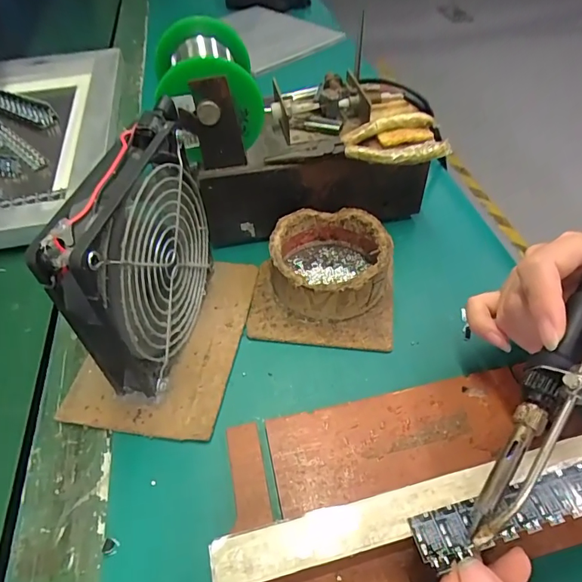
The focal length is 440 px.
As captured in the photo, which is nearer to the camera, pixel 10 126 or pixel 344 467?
pixel 344 467

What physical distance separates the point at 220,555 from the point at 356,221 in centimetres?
23.7

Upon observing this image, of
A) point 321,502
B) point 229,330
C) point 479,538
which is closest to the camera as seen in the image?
point 479,538

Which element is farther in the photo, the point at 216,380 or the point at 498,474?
the point at 216,380

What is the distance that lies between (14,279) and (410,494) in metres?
0.344

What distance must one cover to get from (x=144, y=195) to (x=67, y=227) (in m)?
0.040

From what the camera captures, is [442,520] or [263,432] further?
[263,432]

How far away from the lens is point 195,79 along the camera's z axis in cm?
27.2

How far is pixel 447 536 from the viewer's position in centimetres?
18.1

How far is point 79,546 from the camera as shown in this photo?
8.85 inches

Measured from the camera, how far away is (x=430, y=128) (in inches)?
13.19

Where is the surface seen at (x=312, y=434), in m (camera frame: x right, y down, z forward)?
(0.013, 0.082, 0.250)

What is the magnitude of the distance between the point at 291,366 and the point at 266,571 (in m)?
0.129

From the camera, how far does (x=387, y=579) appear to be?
19.8 cm

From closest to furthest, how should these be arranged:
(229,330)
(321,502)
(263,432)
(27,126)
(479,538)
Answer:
1. (479,538)
2. (321,502)
3. (263,432)
4. (229,330)
5. (27,126)

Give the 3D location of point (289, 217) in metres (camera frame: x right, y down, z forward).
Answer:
(-0.001, -0.053, 0.324)

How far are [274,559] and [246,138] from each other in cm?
25.5

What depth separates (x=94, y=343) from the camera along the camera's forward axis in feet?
0.757

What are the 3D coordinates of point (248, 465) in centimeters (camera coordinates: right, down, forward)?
(-2.3, 9.6, 24.0)

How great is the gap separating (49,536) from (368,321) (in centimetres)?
22.3

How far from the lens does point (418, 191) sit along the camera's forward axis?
369 millimetres

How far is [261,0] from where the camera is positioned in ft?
2.643

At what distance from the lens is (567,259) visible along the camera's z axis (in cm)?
21.5
